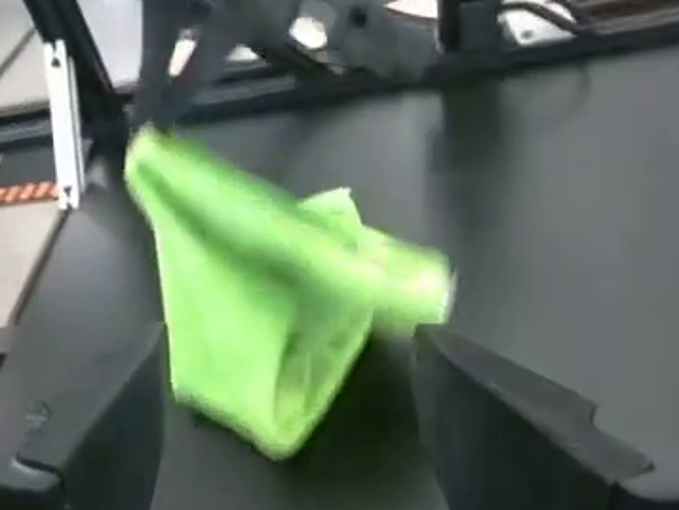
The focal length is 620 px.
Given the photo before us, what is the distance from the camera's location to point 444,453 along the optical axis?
96 millimetres

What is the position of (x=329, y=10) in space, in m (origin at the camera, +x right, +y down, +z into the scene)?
(-0.005, -0.100, 0.252)

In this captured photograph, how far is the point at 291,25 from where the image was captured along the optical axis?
10.03 inches

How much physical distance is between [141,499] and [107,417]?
22mm

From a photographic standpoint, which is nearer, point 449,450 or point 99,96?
point 449,450

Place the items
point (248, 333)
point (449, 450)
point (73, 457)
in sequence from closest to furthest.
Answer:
point (73, 457) → point (449, 450) → point (248, 333)

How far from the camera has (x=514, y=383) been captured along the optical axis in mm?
85

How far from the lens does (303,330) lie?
291mm

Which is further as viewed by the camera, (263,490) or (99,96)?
(99,96)

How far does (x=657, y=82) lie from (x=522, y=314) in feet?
0.871

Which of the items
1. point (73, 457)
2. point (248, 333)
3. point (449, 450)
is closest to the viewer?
point (73, 457)

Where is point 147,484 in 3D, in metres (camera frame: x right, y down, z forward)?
(-0.028, 0.034, 0.088)

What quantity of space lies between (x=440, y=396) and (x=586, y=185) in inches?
15.52

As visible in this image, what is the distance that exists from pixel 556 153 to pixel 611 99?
80 millimetres

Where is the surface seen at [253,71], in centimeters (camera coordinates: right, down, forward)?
(-8.9, -18.8, 62.2)

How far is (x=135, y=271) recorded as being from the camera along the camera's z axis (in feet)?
1.498

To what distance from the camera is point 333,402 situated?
35.4cm

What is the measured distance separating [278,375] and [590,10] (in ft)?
1.623

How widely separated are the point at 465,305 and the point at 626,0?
385 mm

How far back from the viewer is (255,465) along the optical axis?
33.1 centimetres

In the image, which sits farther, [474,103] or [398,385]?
[474,103]

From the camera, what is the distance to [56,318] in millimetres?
430

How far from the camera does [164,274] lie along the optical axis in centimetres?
27.6
